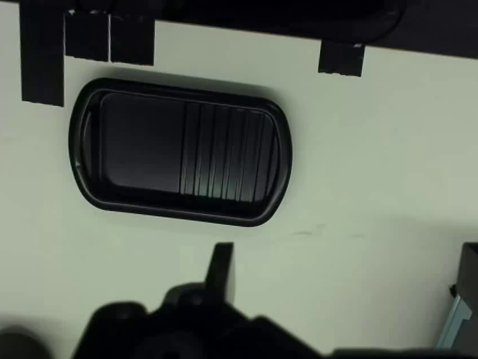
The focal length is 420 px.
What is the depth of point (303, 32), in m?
0.465
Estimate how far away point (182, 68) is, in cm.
47.9
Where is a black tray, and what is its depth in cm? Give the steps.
Pixel: (182, 151)
Edges: (69, 139), (291, 167)
Apparent size = √((291 − 69)² + (167 − 139)²) = 224 px
Physical size ≈ 26.0 cm
Depth = focal length × physical size ÷ apparent size = 420 × 26.0 ÷ 224 = 48.8 cm
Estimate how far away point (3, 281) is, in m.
0.566
